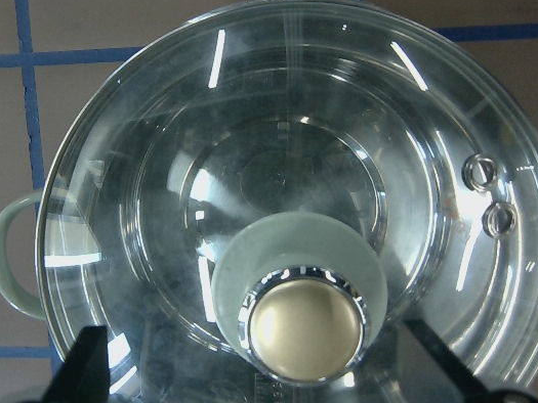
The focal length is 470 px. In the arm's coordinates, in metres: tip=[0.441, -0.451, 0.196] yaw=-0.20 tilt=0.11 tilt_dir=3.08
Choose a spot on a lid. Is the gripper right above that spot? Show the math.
Lid: at (243, 121)
Spot straight below the gripper: (250, 331)
Gap right in the image: about -0.007 m
Gap up in the image: about 0.067 m
Image right, in the arm's axes = (cos(yaw), sin(yaw)) = (cos(-0.20), sin(-0.20)) = (0.980, -0.199)
Image up, in the arm's axes = (-sin(yaw), cos(yaw)) = (0.199, 0.980)
Move = gap right * image right + gap up * image up = -0.007 * (0.980, -0.199) + 0.067 * (0.199, 0.980) = (0.006, 0.067) m
Goal = tip + move = (0.441, -0.451) + (0.006, 0.067) = (0.447, -0.384) m
Length of the move = sqrt(0.006^2 + 0.067^2) = 0.067 m
Lined up (within 0.02 m)? 0.067 >= 0.02, so no
